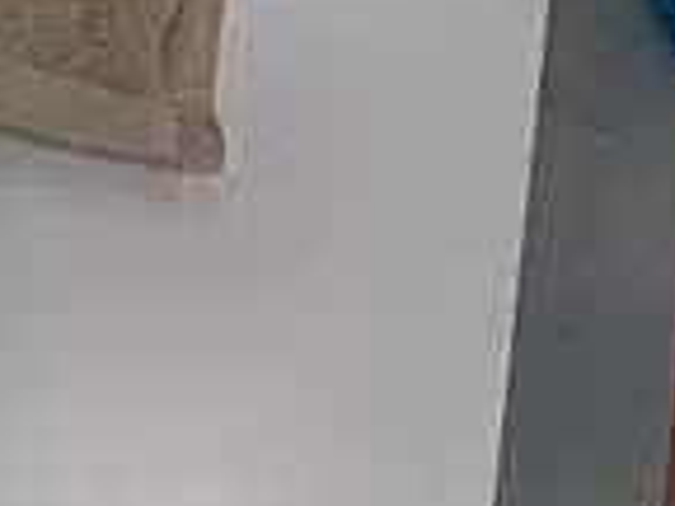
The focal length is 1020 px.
what depth is the surface at x=503, y=302 at About 15.4 inches from the camera.
What's the z-distance of the surface at x=592, y=156 from the camera? Its depth is about 72.7 inches.
Now determine: the surface at x=96, y=236 or the surface at x=442, y=419, which is farther from the camera? The surface at x=442, y=419, I'd say.
At what distance from the camera does the surface at x=560, y=166 appear? The surface at x=560, y=166 sits about 70.3 inches away.
How far back from the lens is the surface at x=635, y=456? About 75.5 inches.
